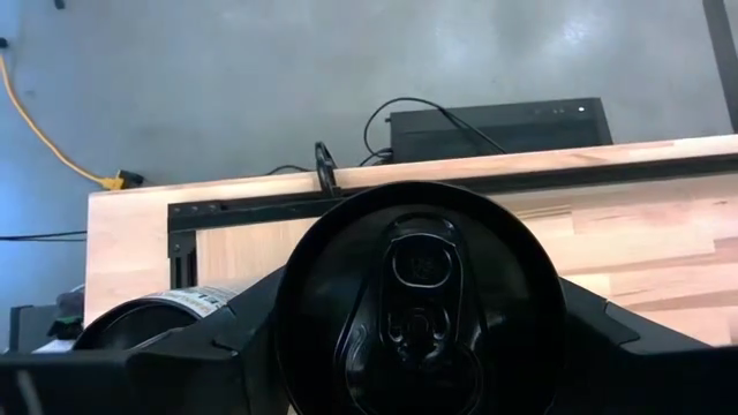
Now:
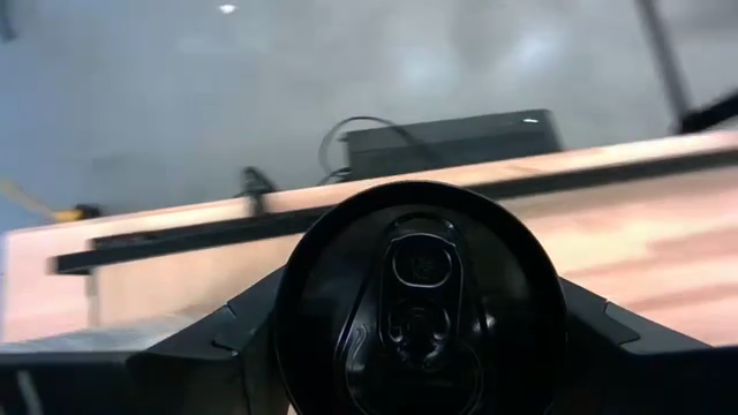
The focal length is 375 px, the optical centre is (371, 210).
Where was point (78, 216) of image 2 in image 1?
[121, 184]
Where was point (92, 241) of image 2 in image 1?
[169, 206]
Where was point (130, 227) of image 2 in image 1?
[204, 195]
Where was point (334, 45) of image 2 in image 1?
[376, 24]
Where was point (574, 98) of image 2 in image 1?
[621, 88]
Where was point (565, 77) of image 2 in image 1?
[613, 65]
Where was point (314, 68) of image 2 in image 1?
[354, 47]
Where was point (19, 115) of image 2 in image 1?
[69, 84]
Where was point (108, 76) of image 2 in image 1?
[153, 48]
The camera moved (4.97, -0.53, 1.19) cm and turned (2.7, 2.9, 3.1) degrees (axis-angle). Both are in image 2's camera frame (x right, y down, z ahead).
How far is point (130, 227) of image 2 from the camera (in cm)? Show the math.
Match in image 1: (204, 195)
Lens distortion: small
Without the rotation = (204, 195) rotated by (-2.7, -2.9, -3.1) degrees = (181, 222)
Disparity in x = 181 - 130 = 51 px
Pixels from centre = 181 - 371 = -190 px
Depth = (focal length · move right - pixels from centre · move ahead) / disparity = (375 · 4.97 - (-190) · 1.19) / 51 = (1863.75 - (-226.1)) / 51 = 2089.85 / 51 = 41.0 cm
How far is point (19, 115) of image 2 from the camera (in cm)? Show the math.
Match in image 1: (69, 84)
Lens distortion: small
Without the rotation = (69, 84) rotated by (-2.7, -2.9, -3.1) degrees = (35, 116)
Disparity in x = 35 - 19 = 16 px
Pixels from centre = 35 - 371 = -336 px
Depth = (focal length · move right - pixels from centre · move ahead) / disparity = (375 · 4.97 - (-336) · 1.19) / 16 = (1863.75 - (-399.84)) / 16 = 2263.59 / 16 = 141.5 cm
